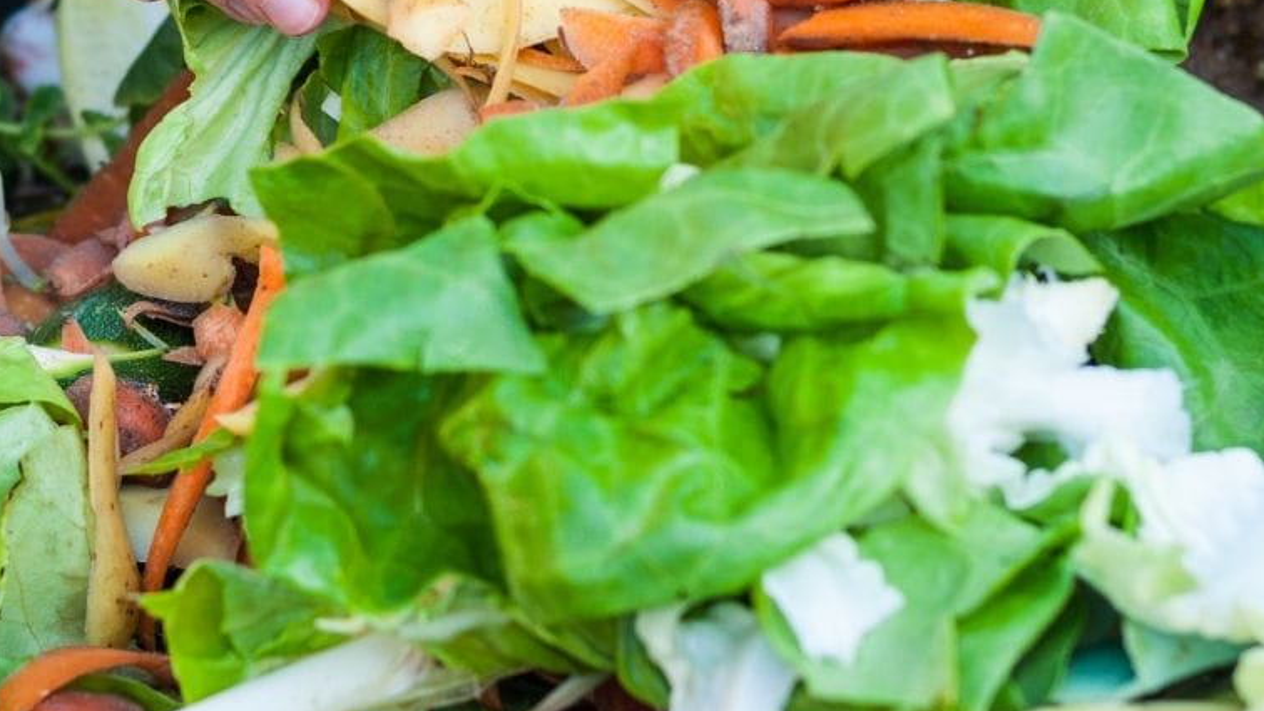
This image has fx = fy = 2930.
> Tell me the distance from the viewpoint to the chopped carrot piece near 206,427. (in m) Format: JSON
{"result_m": 0.696}
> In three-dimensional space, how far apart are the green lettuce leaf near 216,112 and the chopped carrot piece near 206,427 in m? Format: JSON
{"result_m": 0.094}
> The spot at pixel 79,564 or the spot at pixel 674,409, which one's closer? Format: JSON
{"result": "spot at pixel 674,409"}
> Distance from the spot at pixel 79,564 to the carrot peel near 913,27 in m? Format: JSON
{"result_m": 0.236}
